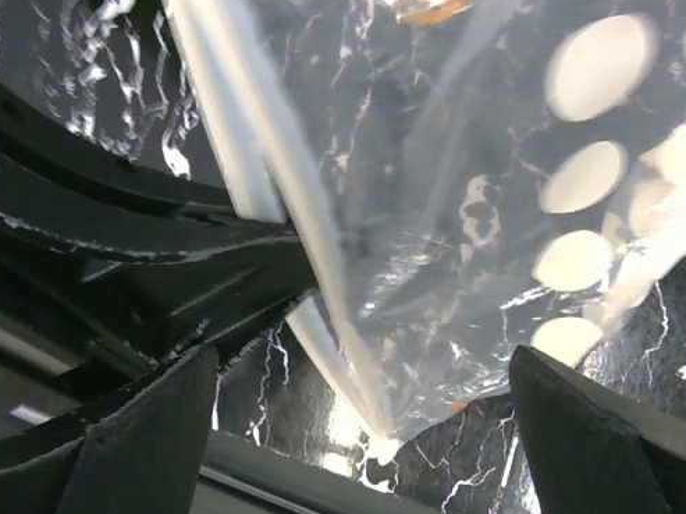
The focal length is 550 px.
How far from the camera would you say the point at (368, 479) is in inches?
It's roughly 13.2 in from the lens.
What's the distance to the point at (201, 355) from the camera position in inches?
Close to 5.5 in.
Measured from the camera, is the point at (258, 503) farther than the point at (177, 263)? True or false?
True
Looking at this photo, is the point at (196, 165) or the point at (14, 52) farther from where the picture was taken?
The point at (14, 52) is deeper.
distance camera the point at (487, 369)
I need it in inches.
Around 11.9 in.
how far the point at (196, 165) from the point at (258, 503)
I need it in inches.
They're about 9.3 in apart.
